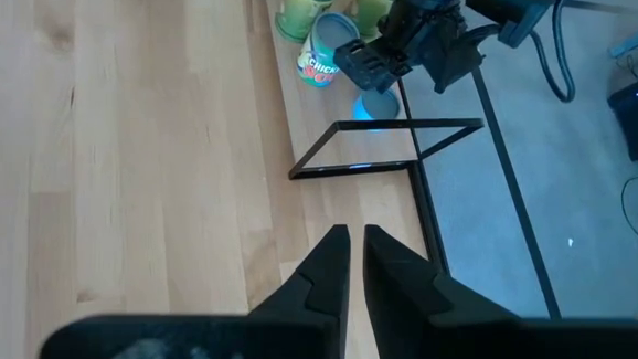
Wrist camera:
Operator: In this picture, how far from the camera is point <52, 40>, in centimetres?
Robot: Estimated at 46.4 centimetres.
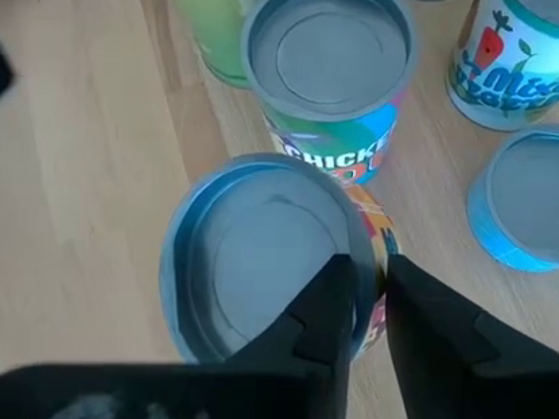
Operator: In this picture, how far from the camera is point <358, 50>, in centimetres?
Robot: Estimated at 15.4 centimetres.
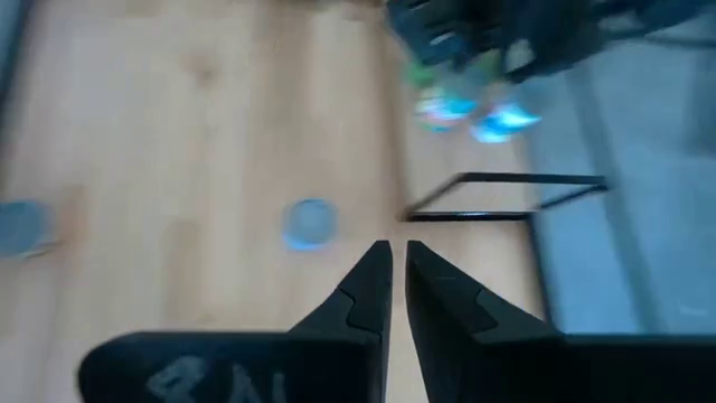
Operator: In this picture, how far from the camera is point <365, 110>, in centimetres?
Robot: Estimated at 58.0 centimetres.
